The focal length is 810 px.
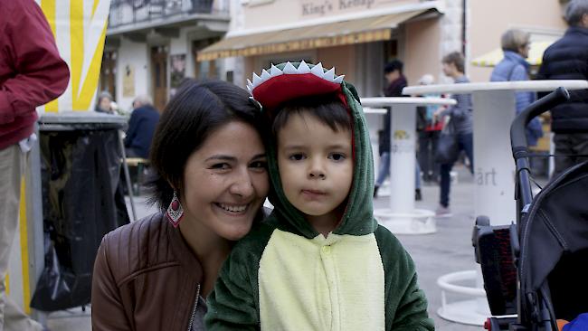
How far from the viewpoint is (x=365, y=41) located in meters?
16.6

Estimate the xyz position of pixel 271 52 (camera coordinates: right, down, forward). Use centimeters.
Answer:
(-57, -292, 2092)

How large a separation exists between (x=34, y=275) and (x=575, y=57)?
12.5ft

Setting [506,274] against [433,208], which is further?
[433,208]

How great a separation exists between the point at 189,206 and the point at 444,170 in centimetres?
703

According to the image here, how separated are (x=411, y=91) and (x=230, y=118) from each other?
2.52m

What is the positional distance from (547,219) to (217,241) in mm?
979

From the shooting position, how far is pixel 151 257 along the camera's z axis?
213 cm

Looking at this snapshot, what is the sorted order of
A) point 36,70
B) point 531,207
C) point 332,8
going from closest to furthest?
point 531,207
point 36,70
point 332,8

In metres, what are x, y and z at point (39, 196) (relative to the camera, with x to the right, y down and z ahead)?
(-1.23, 0.15, 3.90)

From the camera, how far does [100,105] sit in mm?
13906

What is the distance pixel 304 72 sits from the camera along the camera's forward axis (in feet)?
6.35

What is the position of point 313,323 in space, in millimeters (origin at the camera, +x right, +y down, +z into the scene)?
(46, 372, 1903)

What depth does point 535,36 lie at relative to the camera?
18250 millimetres

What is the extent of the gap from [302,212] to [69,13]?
8.38 feet

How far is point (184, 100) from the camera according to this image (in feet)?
6.68

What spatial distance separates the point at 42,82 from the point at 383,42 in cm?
1621

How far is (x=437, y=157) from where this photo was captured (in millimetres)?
8406

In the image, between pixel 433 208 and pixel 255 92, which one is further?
pixel 433 208

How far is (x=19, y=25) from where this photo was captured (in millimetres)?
3154

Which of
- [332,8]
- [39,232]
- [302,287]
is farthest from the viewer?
[332,8]

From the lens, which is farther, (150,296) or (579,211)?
(579,211)

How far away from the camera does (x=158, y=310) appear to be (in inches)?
82.0
